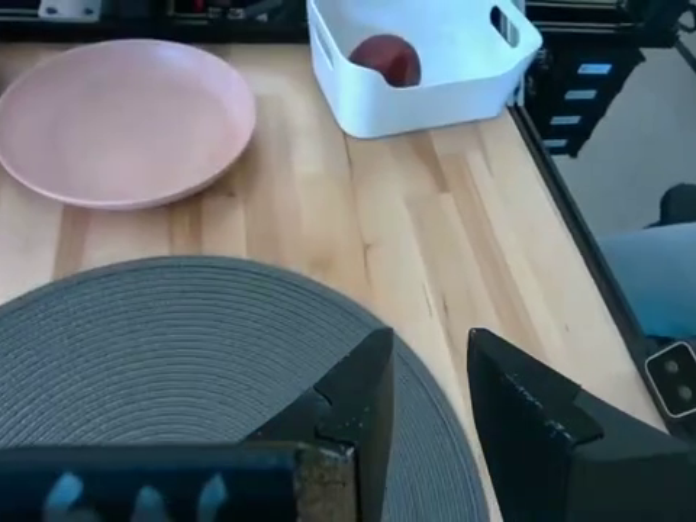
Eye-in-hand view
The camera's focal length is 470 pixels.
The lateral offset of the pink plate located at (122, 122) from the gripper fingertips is 0.245 meters left.
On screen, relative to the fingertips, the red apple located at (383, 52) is higher.
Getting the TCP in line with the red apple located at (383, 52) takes 0.017 meters left and 0.092 meters up.
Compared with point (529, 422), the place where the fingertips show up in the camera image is higher.
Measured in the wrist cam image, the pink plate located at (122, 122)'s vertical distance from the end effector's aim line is 0.034 meters up.
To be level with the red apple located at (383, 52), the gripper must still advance 0.363 meters.
